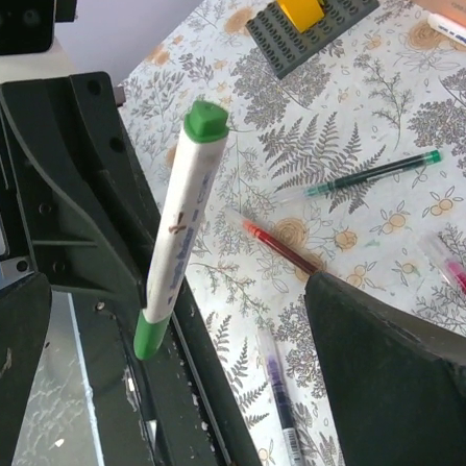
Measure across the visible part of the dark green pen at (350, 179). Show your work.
True span ≈ 14.9 cm
Opposite edges: (275, 200), (440, 156)
Span in the image = √((440 - 275)² + (200 - 156)²) = 171 px
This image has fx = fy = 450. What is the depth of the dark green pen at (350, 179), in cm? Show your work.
Depth = focal length · true span / span in the image = 450 · 14.9 / 171 = 39.2 cm
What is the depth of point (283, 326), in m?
0.390
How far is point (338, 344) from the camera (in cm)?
11.7
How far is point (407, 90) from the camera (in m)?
0.415
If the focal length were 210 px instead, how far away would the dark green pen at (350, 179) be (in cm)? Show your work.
Depth = focal length · true span / span in the image = 210 · 14.9 / 171 = 18.3 cm
